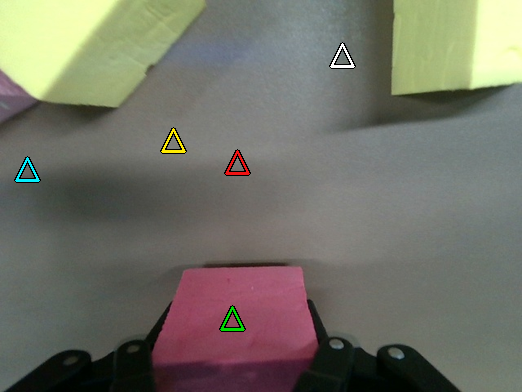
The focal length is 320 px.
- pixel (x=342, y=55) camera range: 15 centimetres
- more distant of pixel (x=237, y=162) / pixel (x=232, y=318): pixel (x=237, y=162)
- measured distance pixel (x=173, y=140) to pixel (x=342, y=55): 9 centimetres
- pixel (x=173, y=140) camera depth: 16 centimetres
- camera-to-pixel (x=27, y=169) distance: 16 centimetres
